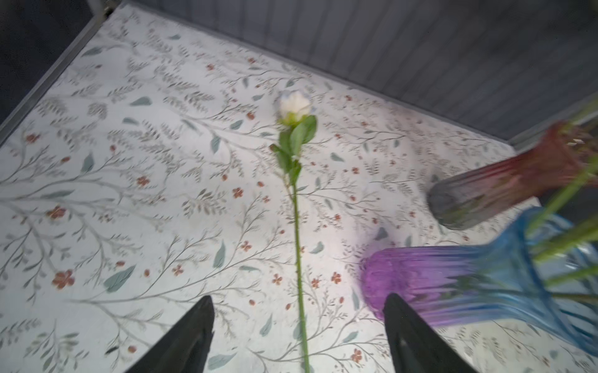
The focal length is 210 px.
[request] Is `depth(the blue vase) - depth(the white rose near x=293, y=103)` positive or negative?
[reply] negative
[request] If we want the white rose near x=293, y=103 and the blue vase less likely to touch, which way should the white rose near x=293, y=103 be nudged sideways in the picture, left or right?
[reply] left
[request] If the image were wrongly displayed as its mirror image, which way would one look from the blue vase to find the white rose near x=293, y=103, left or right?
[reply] right
